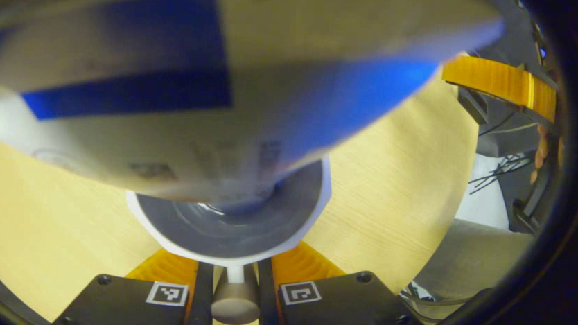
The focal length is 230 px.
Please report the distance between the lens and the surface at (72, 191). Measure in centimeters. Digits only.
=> 18.7
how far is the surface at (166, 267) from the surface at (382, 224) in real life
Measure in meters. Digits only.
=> 0.225
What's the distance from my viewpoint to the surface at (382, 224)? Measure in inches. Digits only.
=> 9.1
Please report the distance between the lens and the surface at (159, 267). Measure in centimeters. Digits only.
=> 8.0
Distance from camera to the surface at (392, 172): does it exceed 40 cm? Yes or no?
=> No.
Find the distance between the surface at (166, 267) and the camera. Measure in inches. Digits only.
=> 3.2
